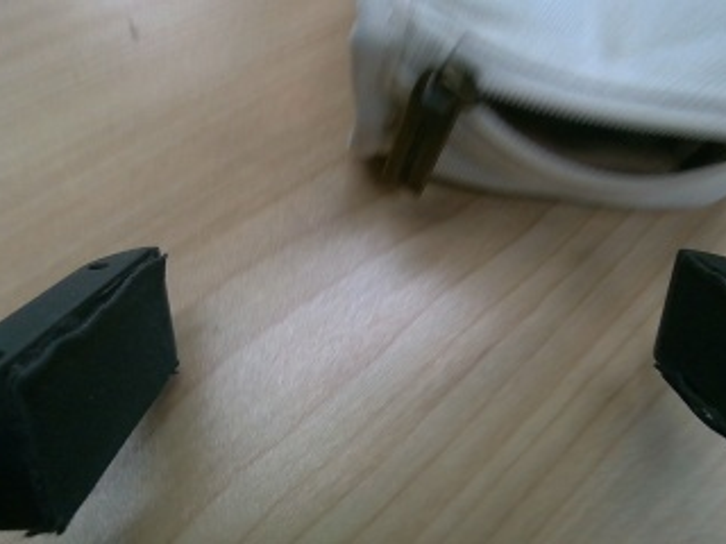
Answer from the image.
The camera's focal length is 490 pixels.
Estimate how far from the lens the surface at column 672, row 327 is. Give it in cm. approximately 8.3 centimetres
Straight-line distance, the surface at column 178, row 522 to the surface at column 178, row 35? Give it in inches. approximately 4.8 inches
